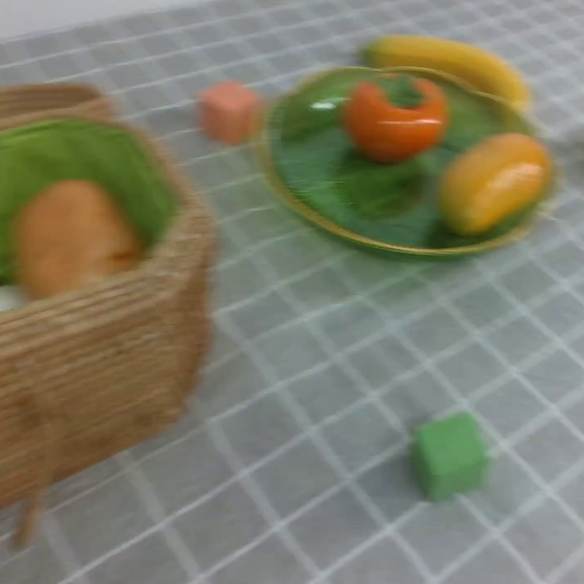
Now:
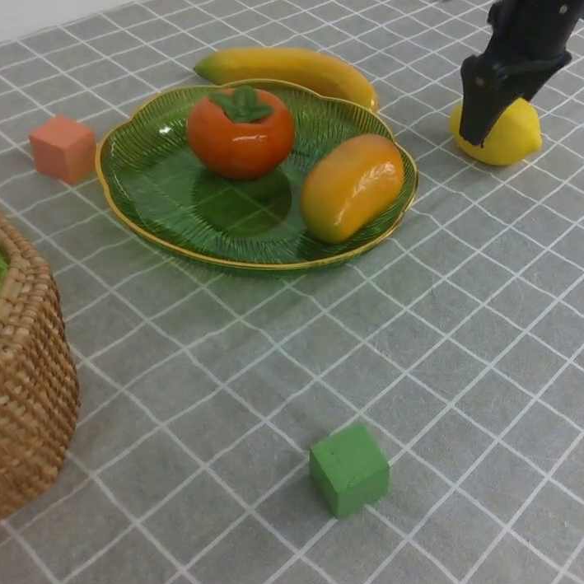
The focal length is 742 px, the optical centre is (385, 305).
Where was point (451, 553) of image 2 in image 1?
[536, 554]
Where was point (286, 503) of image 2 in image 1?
[382, 478]
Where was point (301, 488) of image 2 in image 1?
[398, 467]
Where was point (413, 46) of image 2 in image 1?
[570, 50]
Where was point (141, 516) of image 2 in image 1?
[246, 469]
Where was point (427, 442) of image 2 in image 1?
[525, 442]
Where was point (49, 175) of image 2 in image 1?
[211, 134]
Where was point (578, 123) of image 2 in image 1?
out of view
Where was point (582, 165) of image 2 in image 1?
out of view
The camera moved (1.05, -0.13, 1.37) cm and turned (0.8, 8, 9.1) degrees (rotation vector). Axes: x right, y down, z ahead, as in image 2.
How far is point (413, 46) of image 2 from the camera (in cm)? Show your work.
Same point in image 1: (570, 50)
Lens distortion: small
With the camera's turn undone = (570, 50) rotated by (-0.8, -8, -9.1) degrees = (422, 49)
Disparity in x = 422 - 413 = 9 px, too small to triangulate
Estimated depth: about 86.3 cm
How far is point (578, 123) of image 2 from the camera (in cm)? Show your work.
Same point in image 1: out of view, so can't triangulate
Estimated depth: about 79.0 cm
